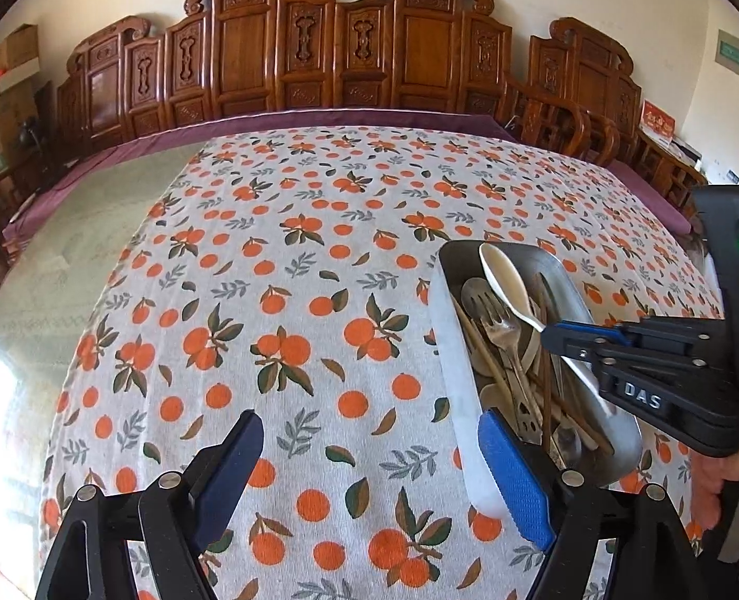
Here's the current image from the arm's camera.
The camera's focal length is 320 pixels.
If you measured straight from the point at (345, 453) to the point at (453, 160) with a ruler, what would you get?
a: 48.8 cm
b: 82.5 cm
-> a
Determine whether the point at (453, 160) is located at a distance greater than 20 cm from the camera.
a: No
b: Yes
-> b
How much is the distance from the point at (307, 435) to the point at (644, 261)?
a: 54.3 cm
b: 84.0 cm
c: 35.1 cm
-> a
